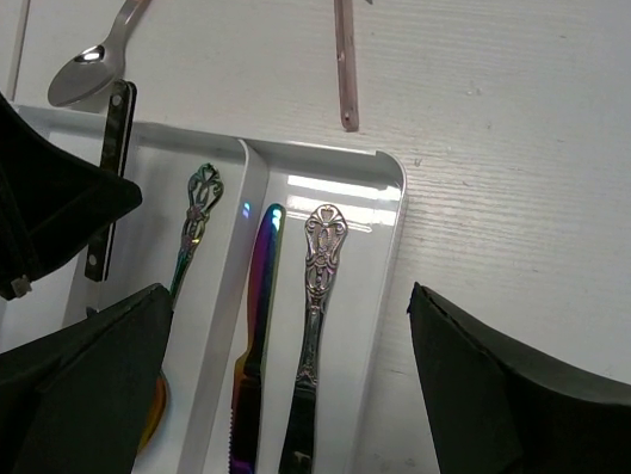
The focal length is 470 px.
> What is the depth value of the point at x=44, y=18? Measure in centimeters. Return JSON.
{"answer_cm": 37.0}
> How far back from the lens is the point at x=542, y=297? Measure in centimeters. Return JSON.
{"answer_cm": 26.7}
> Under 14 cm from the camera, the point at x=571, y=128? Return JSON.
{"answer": false}
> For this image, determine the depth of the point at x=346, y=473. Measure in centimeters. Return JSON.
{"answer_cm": 27.5}
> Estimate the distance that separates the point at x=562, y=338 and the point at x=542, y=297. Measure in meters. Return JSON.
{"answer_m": 0.025}
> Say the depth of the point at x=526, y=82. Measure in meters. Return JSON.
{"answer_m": 0.284}
